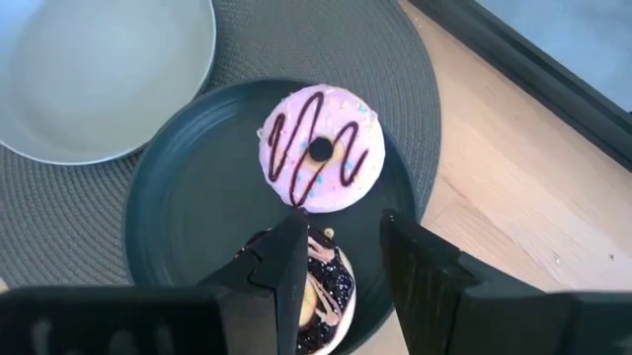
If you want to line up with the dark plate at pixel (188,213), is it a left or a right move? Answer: Left
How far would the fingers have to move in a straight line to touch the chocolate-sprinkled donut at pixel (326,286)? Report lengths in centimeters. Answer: 9.2 cm
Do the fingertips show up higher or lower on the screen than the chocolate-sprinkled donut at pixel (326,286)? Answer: Higher
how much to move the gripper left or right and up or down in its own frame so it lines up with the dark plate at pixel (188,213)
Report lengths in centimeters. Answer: Left by 10.3 cm and down by 4.9 cm
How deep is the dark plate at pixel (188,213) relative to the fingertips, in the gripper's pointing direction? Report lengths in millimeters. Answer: 112 mm
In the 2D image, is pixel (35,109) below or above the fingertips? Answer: Above
